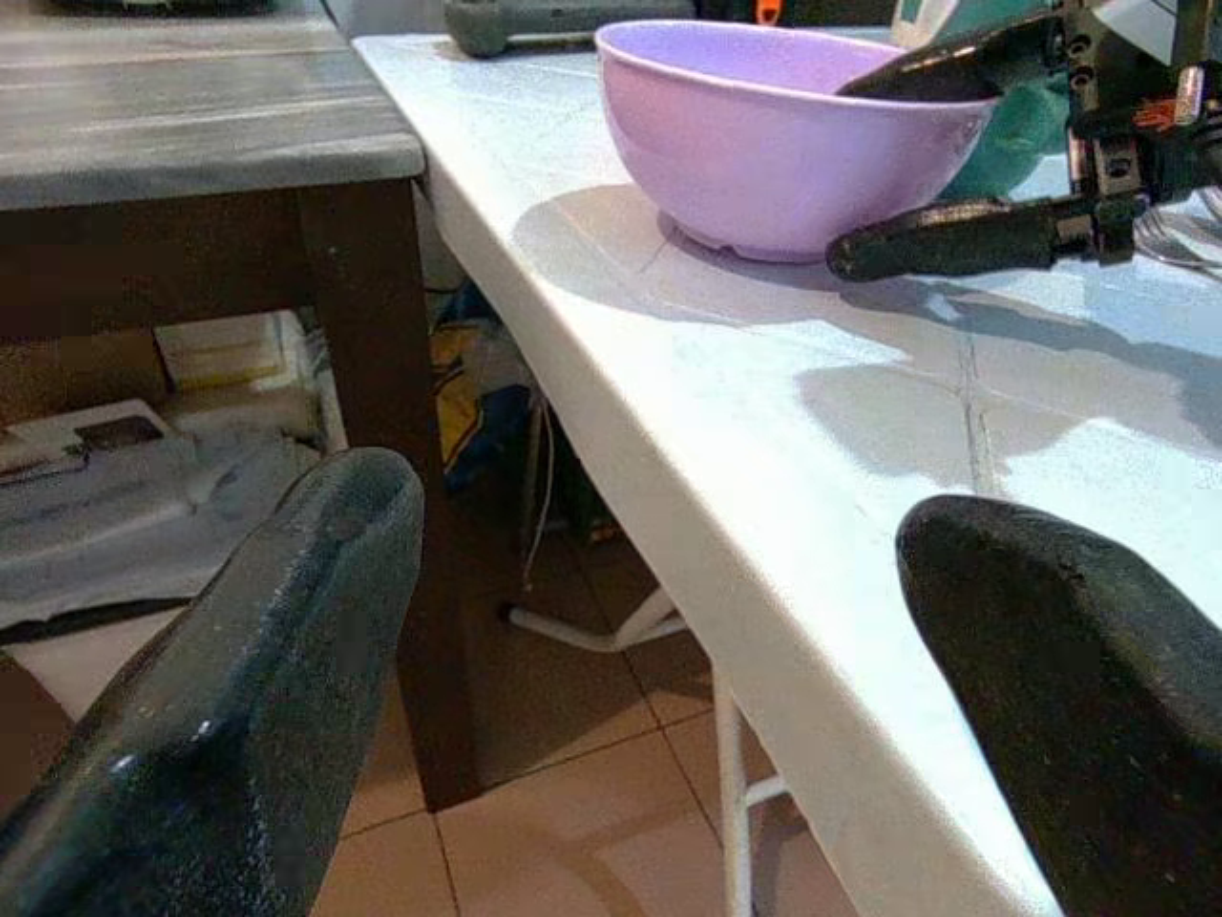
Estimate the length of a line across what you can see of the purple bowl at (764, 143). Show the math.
Physical size ≈ 12.0 cm
Edges: (609, 129), (965, 161)
Apparent size = √((965 − 609)² + (161 − 129)²) = 357 px
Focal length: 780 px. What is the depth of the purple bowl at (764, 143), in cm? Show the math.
Distance = focal length × physical size ÷ apparent size = 780 × 12.0 ÷ 357 = 26.2 cm
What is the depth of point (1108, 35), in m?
0.205
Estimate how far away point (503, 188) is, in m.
0.348
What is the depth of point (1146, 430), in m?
0.206
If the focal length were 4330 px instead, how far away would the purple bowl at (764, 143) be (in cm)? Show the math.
Distance = focal length × physical size ÷ apparent size = 4330 × 12.0 ÷ 357 = 145.5 cm
